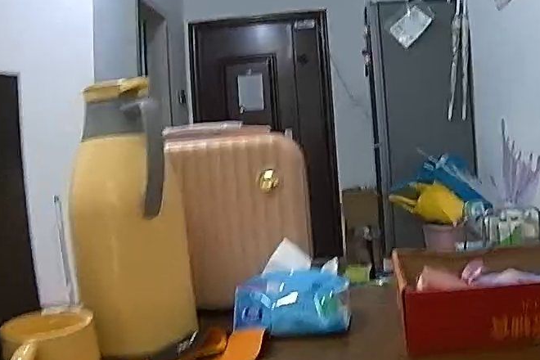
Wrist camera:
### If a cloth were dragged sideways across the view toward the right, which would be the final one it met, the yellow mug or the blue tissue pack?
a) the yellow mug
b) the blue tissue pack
b) the blue tissue pack

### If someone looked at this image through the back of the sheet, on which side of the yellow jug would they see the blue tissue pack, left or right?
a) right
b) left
b) left

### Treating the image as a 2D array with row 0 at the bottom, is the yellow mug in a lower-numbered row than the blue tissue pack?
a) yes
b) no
a) yes

